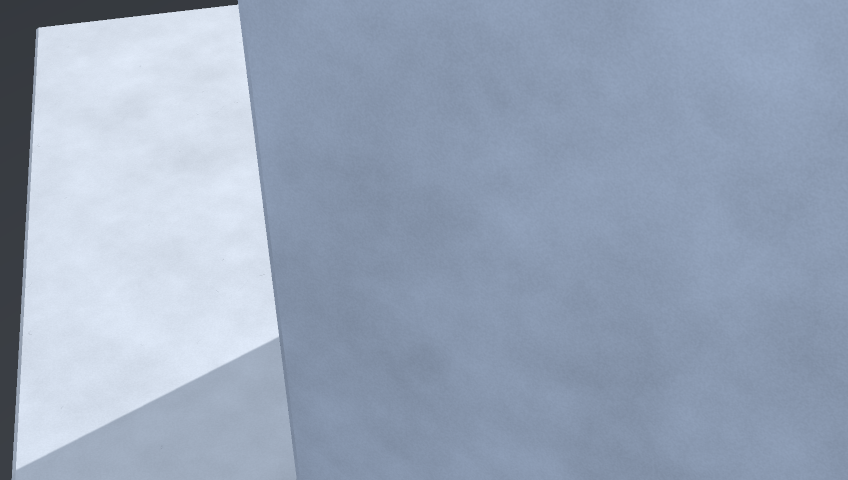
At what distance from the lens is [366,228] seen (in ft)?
1.504

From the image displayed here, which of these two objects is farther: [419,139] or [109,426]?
[109,426]

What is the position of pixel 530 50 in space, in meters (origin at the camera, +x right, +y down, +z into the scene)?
(0.028, -0.050, 0.388)

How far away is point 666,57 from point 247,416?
0.333 m

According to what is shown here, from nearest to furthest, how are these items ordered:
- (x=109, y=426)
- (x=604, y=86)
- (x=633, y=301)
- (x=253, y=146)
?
(x=604, y=86), (x=633, y=301), (x=109, y=426), (x=253, y=146)

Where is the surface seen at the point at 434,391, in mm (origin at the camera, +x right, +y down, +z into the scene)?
(3, 50, 486)

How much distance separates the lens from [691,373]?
0.423 m

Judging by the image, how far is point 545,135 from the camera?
40.1 cm

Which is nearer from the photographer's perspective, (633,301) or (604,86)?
(604,86)

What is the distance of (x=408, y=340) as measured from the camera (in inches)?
18.82

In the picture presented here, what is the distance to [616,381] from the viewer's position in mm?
441

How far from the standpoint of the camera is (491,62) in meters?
0.397

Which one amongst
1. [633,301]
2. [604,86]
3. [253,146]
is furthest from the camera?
[253,146]

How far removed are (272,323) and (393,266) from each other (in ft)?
0.792

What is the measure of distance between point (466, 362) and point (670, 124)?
4.91 inches

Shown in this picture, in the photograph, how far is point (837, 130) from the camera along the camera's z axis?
0.355 m

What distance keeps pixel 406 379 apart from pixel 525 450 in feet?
0.151

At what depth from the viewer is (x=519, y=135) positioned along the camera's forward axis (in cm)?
40.6

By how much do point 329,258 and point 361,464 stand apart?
93 millimetres

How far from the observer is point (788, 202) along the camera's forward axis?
0.374 meters

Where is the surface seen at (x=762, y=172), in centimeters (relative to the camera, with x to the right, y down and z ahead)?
(8.6, -1.7, 37.3)

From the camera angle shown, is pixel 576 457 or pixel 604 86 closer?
pixel 604 86

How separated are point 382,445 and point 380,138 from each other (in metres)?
0.132
